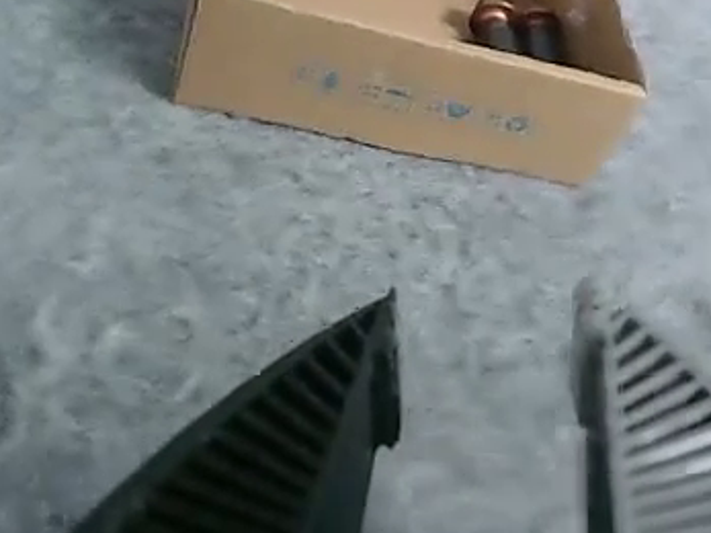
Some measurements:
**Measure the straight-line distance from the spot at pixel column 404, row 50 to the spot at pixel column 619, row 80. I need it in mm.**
Estimated: 90 millimeters.

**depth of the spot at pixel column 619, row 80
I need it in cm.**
Depth: 32.0 centimeters.

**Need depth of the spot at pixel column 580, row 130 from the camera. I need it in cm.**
30.9 centimeters from the camera.

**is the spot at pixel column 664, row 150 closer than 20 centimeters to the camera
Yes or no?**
No

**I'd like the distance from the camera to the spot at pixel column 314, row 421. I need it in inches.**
I'd say 4.4 inches.

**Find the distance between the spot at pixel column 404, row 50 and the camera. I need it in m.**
It's about 0.279 meters away.

